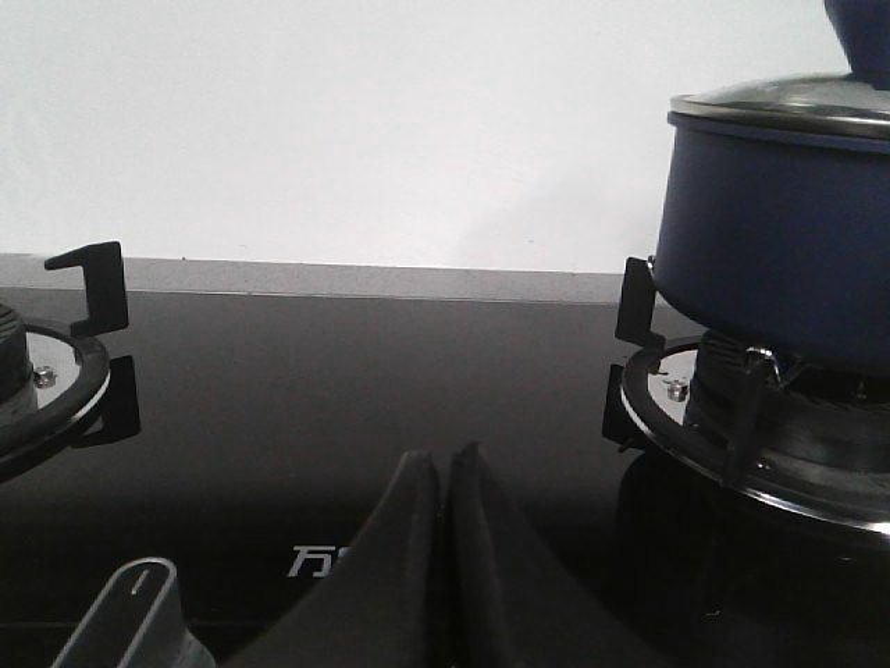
1. The lid knob at pixel x=860, y=21 — left of the gripper or not? Write 1 for yes and 0 for no.
0
2. How far is the lid knob at pixel x=860, y=21 beyond where the jaws currently end, along the gripper axis?
19.5 cm
3. I'm the arm. In my wrist camera, how far is the lid knob at pixel x=860, y=21 above or below where I'm pointing?
8.1 cm up
